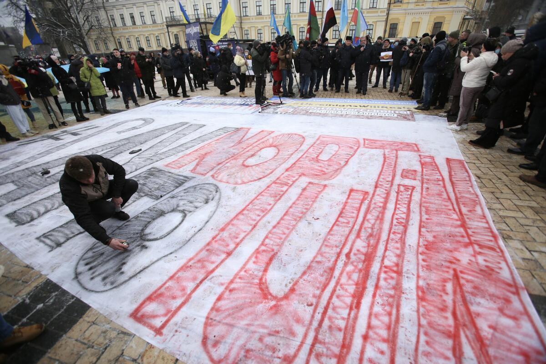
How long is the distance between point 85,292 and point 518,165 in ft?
19.7

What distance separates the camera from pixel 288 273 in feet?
7.53

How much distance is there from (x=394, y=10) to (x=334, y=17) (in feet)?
107

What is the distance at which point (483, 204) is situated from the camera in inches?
121

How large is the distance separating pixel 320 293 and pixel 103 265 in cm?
215

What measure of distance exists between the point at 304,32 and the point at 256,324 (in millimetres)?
44811

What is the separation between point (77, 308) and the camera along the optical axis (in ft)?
6.94

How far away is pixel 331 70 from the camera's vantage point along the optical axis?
10.4 meters

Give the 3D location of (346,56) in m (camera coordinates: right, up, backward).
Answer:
(2.63, 4.53, -8.92)

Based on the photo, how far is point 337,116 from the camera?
6.63 m

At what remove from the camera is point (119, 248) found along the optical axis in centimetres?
242

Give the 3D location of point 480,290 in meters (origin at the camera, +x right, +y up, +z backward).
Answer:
(1.72, -0.90, -2.05)

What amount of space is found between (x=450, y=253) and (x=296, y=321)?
1678mm

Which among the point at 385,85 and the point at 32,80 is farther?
the point at 385,85

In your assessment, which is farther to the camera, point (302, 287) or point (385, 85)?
point (385, 85)

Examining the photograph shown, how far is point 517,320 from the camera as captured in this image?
1826 mm

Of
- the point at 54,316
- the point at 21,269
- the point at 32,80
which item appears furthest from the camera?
the point at 32,80

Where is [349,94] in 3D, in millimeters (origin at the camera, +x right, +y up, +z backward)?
(2918, 3317, -9430)

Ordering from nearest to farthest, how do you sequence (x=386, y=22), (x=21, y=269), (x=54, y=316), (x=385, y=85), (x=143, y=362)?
(x=143, y=362) → (x=54, y=316) → (x=21, y=269) → (x=385, y=85) → (x=386, y=22)

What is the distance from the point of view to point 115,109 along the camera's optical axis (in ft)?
29.9

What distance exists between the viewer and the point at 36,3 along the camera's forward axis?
28.8 metres

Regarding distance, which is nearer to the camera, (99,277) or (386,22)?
(99,277)

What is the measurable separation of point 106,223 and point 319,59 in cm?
890
